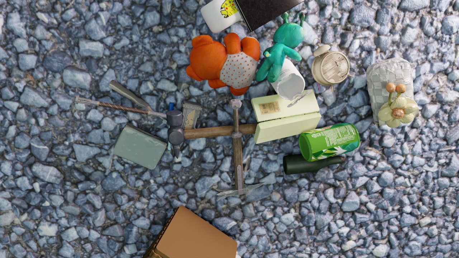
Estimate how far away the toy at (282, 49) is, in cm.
81.2
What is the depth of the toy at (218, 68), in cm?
83.7
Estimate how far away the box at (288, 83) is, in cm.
82.7
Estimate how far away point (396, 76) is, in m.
0.798
